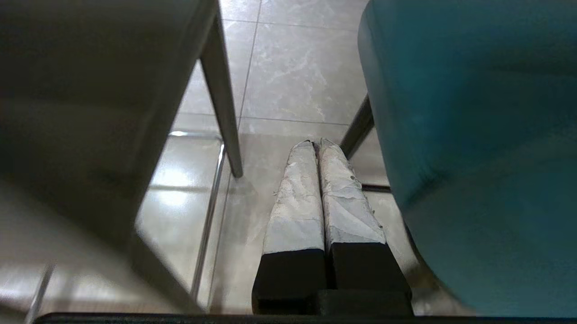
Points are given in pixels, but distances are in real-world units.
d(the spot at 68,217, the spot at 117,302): 66 cm
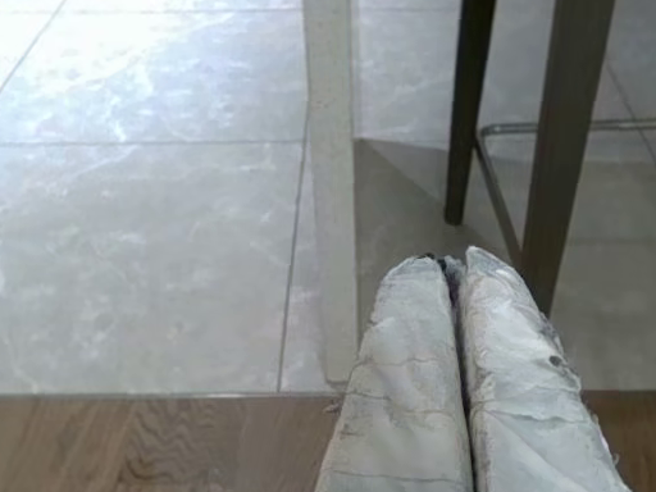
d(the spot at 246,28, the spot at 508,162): 74 cm
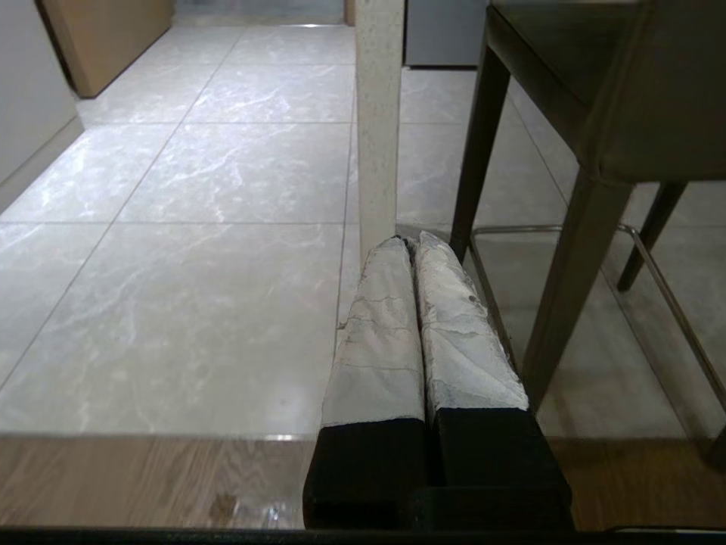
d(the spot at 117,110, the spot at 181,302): 110 cm
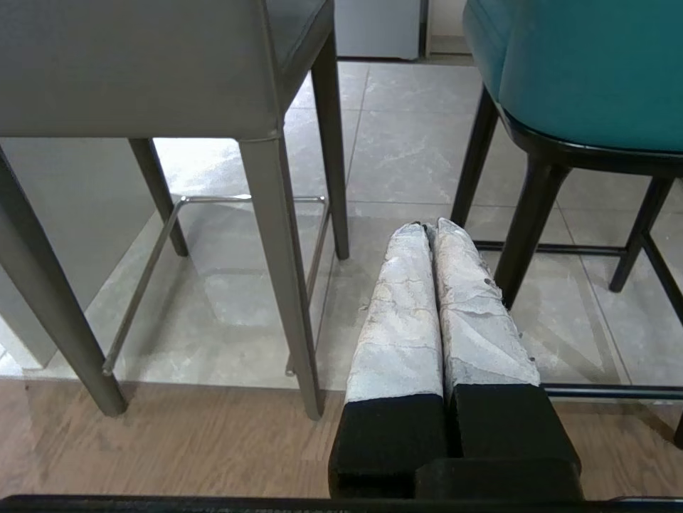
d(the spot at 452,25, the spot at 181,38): 194 cm
